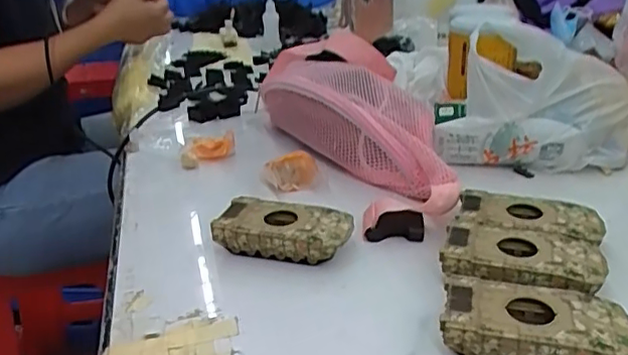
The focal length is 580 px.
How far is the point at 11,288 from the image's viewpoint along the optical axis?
51.94 inches

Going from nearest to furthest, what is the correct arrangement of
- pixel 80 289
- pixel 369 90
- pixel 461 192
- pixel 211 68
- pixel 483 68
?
pixel 461 192 → pixel 483 68 → pixel 369 90 → pixel 211 68 → pixel 80 289

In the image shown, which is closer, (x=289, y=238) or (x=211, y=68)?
(x=289, y=238)

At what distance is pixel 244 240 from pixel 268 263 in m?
0.02

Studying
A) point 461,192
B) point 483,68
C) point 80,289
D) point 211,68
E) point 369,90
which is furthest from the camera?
point 80,289

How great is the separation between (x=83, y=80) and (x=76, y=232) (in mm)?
1003

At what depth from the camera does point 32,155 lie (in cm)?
88.1

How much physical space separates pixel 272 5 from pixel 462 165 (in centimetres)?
63.9

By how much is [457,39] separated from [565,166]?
6.11 inches

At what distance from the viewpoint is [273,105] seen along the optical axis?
62.8 cm

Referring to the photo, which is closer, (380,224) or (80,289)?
(380,224)

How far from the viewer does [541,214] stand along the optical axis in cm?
41.3

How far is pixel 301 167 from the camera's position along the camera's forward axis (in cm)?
51.3

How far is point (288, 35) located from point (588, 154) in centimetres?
67.3

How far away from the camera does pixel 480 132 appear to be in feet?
1.72

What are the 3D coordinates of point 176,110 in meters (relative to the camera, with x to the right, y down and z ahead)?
(-0.172, -0.084, 0.724)

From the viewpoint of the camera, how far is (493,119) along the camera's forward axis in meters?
0.52

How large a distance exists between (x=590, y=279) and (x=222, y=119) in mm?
469

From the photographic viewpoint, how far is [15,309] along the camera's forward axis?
137.4cm

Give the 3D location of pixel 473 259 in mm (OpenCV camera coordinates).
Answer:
(100, 51, 364)

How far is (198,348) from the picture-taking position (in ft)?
1.10

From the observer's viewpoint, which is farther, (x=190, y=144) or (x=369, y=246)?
(x=190, y=144)

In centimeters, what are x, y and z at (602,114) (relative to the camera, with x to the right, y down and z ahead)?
(26.2, -5.7, 52.7)
